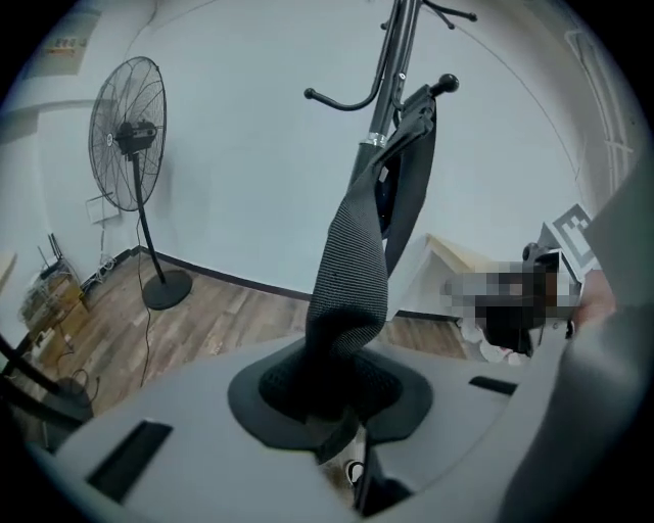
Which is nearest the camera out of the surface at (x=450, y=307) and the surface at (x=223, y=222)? the surface at (x=223, y=222)
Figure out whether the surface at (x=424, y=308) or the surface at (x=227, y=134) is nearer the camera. the surface at (x=227, y=134)
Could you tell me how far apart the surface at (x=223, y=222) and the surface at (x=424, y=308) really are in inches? 65.3 inches
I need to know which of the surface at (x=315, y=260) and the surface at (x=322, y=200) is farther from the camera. the surface at (x=315, y=260)
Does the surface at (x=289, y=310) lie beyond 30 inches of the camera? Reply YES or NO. YES
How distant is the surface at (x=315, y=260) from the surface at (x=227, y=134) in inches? 36.5 inches
